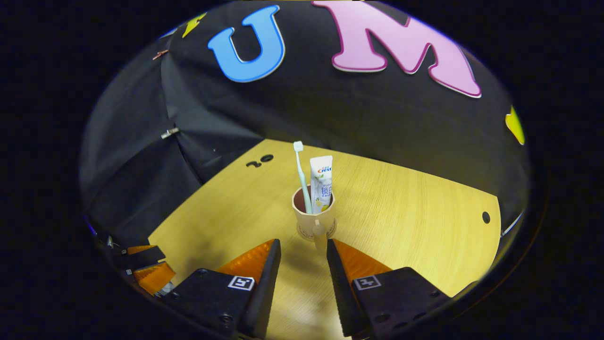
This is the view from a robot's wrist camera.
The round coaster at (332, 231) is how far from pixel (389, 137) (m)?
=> 0.320 m
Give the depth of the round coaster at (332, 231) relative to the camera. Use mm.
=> 300 mm
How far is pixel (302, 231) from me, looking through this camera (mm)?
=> 308 mm
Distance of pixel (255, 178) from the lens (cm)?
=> 50.1 cm
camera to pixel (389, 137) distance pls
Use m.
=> 0.367 m
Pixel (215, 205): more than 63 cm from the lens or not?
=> nope
